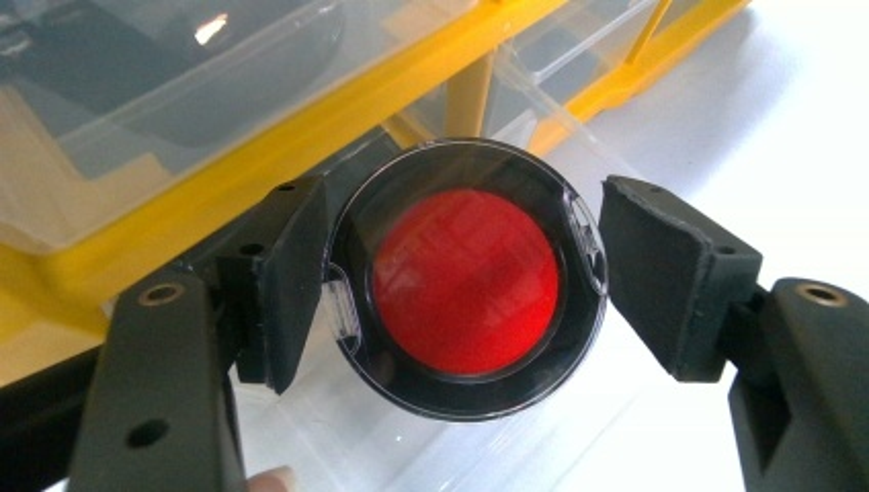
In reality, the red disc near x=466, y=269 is 3.6 centimetres wide.
